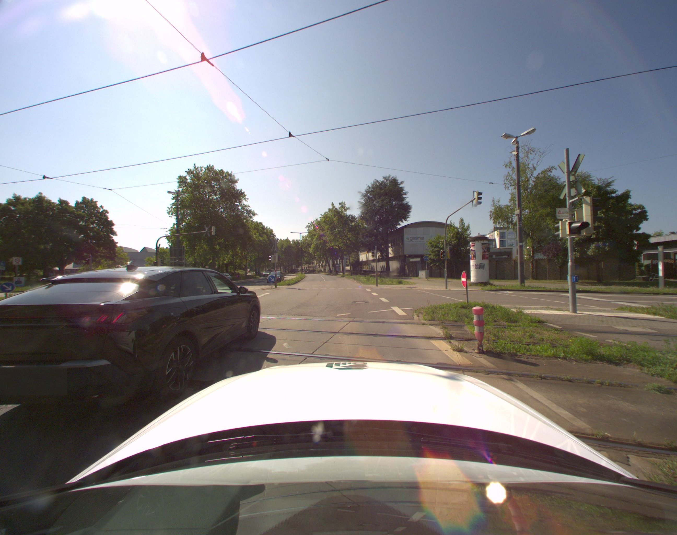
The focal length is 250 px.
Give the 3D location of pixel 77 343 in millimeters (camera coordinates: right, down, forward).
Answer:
(-2191, 626, 2085)

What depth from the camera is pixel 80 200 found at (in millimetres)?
38452

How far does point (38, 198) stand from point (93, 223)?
5941mm

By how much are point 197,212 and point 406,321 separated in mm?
38032

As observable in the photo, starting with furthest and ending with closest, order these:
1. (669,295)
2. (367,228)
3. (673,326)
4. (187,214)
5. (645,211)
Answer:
(367,228) > (187,214) > (645,211) > (669,295) > (673,326)

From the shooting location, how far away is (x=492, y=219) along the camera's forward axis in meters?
25.2

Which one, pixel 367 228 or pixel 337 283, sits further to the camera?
pixel 367 228

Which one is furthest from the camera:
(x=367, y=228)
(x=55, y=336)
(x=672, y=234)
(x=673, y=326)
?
(x=367, y=228)

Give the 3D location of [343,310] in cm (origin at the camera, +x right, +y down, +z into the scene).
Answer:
(1, 161, 938)

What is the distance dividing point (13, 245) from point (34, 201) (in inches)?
240

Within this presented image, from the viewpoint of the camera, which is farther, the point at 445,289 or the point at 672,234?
the point at 672,234

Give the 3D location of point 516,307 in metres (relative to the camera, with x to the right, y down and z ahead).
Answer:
(5.47, 1.31, 8.01)

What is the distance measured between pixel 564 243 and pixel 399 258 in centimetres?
2828

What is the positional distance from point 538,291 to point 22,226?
54540mm

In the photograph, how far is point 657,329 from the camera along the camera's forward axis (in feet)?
19.6

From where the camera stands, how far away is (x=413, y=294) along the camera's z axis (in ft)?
46.1

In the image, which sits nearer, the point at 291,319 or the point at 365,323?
the point at 365,323

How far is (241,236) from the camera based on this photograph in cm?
4217

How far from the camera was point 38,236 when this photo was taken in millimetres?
33948

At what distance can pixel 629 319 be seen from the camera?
6953 mm

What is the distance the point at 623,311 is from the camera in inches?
311

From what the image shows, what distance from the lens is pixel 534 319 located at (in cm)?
678

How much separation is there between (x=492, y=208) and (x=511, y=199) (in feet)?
7.80
